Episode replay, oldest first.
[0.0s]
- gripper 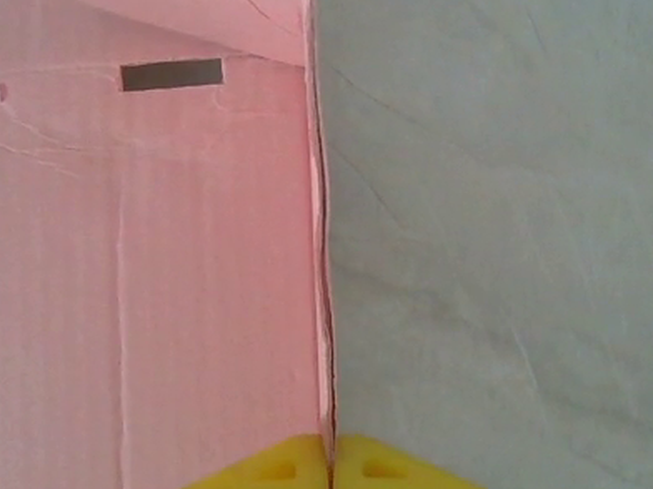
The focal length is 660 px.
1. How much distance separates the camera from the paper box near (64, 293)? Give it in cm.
12.7 cm.
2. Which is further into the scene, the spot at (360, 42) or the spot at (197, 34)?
The spot at (360, 42).
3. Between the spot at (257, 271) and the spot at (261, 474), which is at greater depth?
The spot at (257, 271).
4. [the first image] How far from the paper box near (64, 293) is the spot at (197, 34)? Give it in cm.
5.7 cm.
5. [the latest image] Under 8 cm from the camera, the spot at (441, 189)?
No.
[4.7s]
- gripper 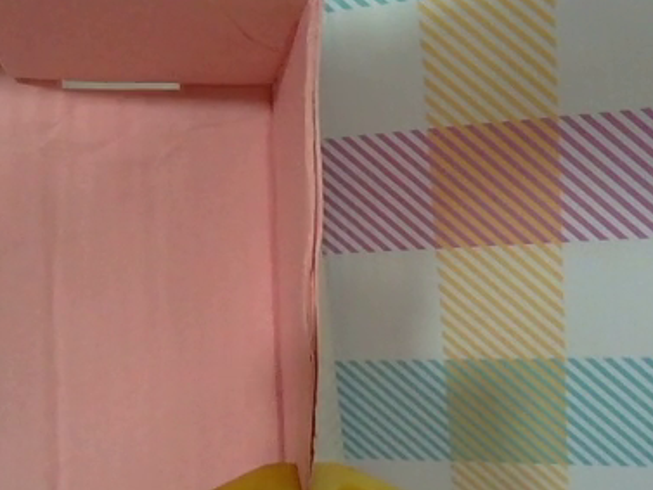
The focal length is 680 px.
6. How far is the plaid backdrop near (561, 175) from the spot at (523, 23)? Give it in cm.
10.5 cm.
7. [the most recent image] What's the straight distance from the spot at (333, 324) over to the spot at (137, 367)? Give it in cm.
42.4 cm.
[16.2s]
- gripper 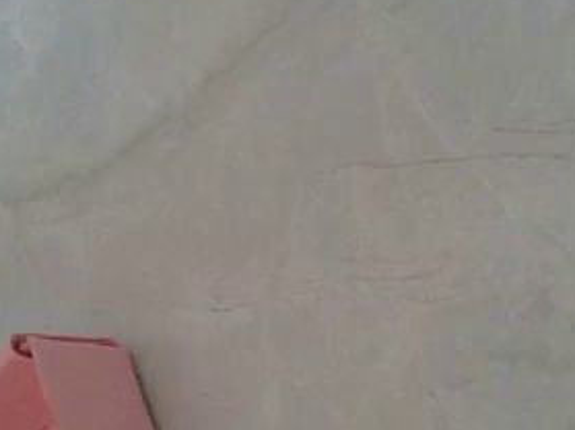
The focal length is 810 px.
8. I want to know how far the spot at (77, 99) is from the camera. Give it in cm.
33.0 cm.
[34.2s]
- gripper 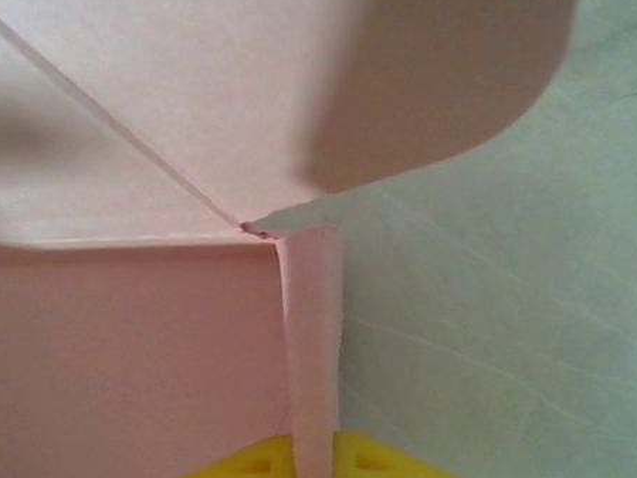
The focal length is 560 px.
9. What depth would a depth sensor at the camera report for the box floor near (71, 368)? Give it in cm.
13.3 cm.
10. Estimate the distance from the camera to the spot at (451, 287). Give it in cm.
11.3 cm.
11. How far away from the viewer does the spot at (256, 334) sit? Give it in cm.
12.2 cm.
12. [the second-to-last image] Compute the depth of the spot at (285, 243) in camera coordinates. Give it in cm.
24.3 cm.
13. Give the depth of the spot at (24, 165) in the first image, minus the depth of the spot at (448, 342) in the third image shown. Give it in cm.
-7.3 cm.
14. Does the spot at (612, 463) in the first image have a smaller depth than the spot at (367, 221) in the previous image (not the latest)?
Yes.
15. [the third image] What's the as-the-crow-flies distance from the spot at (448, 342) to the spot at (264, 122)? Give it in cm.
9.6 cm.
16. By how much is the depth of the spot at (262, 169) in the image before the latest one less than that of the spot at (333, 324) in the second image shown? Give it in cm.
27.8 cm.
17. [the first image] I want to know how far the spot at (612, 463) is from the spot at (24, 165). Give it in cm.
15.3 cm.
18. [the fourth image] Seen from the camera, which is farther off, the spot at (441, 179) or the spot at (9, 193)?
The spot at (9, 193).
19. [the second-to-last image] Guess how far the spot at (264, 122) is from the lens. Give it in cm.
25.9 cm.
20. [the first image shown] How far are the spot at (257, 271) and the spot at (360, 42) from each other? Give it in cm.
6.9 cm.
